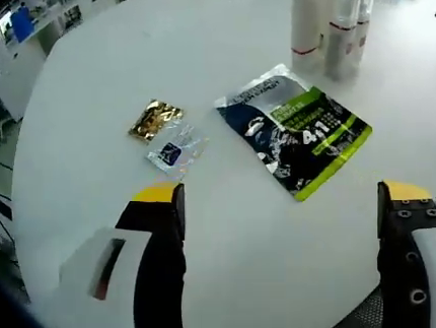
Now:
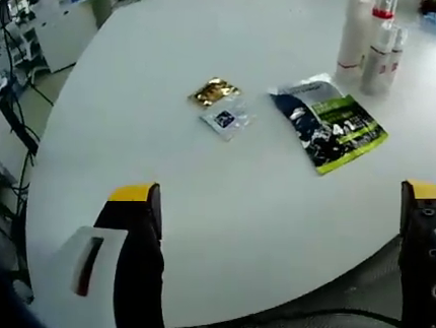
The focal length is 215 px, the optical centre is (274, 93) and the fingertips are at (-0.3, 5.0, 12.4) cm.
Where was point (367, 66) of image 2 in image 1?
[330, 47]
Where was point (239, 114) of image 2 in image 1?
[186, 143]
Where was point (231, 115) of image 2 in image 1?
[176, 147]
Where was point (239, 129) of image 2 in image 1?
[189, 163]
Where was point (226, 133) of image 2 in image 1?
[175, 172]
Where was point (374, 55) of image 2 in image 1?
[336, 32]
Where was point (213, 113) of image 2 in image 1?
[157, 148]
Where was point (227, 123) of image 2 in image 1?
[174, 158]
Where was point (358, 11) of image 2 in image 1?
out of view
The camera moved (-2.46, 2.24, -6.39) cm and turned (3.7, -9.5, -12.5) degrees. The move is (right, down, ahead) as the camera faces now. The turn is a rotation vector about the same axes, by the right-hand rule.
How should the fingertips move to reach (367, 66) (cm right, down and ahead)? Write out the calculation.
In image 1: (330, 47)
Lens distortion: too large to triangulate
Depth ≈ 31.8 cm
Right of the camera ≈ 14.7 cm
Down from the camera ≈ -4.2 cm
Offset = (right, down, depth) − fingertips = (14.7, -4.2, 31.8) − (-0.3, 5.0, 12.4) = (15.0, -9.2, 19.4) cm
Is that point where the fingertips would close? no
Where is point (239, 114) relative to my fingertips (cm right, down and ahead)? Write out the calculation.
In image 1: (186, 143)
Lens distortion: too large to triangulate
Depth ≈ 30.1 cm
Right of the camera = (x − centre x) × depth / focal length = (239 − 274) × 30.1 / 215 = -4.9 cm
Down from the camera = (y − centre y) × depth / focal length = (114 − 93) × 30.1 / 215 = 2.9 cm
Offset = (right, down, depth) − fingertips = (-4.9, 2.9, 30.1) − (-0.3, 5.0, 12.4) = (-4.6, -2.1, 17.7) cm
Is that point where the fingertips would close? no
